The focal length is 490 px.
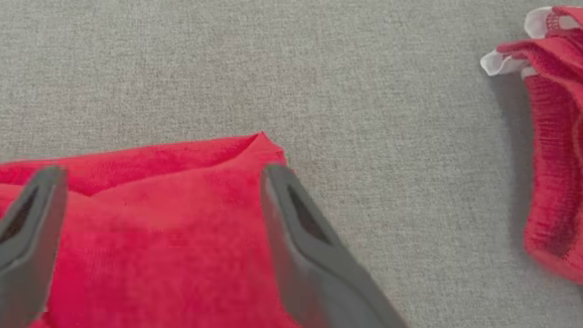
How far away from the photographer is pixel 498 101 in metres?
0.265

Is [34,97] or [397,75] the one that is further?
[397,75]

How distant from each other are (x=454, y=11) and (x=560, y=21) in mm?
55

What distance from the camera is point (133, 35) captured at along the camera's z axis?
255mm

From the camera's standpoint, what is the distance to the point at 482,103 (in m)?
0.263

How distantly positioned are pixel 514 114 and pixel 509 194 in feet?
0.137

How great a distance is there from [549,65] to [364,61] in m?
0.079

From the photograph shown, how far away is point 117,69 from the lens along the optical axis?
0.244 metres

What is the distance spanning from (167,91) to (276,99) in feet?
0.181

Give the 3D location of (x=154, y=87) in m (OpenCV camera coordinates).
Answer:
(-0.069, -0.039, 0.242)

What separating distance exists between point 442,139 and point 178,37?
14.1 centimetres

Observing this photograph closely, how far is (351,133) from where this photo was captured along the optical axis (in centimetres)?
24.6

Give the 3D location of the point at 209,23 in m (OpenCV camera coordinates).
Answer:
(-0.044, -0.077, 0.263)

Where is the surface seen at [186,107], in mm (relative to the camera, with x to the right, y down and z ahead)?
(-52, -28, 240)

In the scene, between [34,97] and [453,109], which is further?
[453,109]

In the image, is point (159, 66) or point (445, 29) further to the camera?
point (445, 29)

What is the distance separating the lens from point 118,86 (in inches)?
9.47

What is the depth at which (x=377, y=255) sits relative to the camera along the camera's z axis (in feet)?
0.745

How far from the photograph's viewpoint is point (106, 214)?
167mm

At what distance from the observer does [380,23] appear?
0.907ft

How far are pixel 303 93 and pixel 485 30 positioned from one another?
4.22 inches
